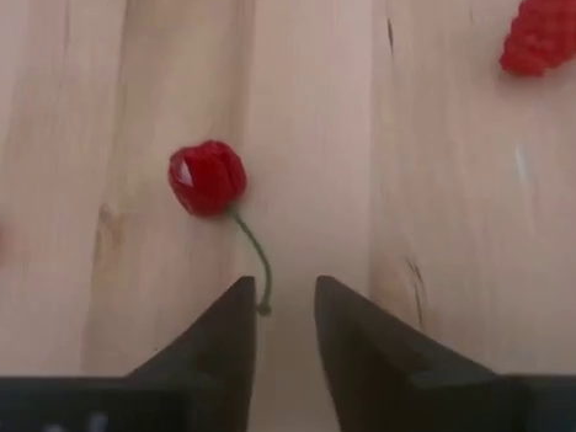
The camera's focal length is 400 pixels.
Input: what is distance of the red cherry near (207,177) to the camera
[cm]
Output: 12cm
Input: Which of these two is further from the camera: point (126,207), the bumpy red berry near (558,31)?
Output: Point (126,207)
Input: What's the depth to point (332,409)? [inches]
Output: 5in
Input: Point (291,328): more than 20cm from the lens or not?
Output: No
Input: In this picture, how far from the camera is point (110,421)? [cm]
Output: 3cm
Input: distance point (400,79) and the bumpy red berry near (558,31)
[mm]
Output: 41mm
